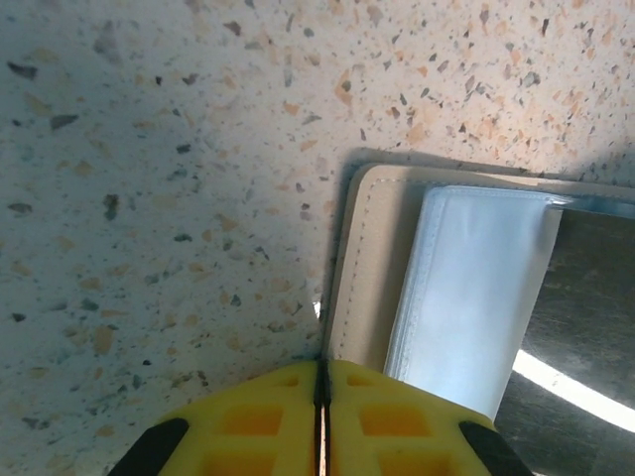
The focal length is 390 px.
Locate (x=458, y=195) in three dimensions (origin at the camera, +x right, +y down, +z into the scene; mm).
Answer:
(33, -10, 90)

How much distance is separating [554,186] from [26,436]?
13.5cm

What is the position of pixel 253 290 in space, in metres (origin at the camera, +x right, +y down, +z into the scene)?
(-0.013, 0.011, 0.079)

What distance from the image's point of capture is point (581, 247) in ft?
0.360

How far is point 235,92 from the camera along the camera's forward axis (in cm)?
6.7

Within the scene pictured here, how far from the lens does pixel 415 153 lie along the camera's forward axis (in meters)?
0.087

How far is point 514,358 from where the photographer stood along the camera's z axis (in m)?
0.120

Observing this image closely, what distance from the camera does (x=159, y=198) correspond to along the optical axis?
0.217 ft

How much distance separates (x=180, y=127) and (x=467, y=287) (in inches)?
3.09

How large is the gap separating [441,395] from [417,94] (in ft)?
0.267

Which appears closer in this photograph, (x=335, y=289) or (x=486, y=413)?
(x=335, y=289)

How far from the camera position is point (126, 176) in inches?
2.48

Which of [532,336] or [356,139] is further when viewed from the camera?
[532,336]

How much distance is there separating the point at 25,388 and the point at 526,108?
0.405 ft

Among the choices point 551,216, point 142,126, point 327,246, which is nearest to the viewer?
point 142,126

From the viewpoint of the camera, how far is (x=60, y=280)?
0.207ft

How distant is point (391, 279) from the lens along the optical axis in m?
0.091
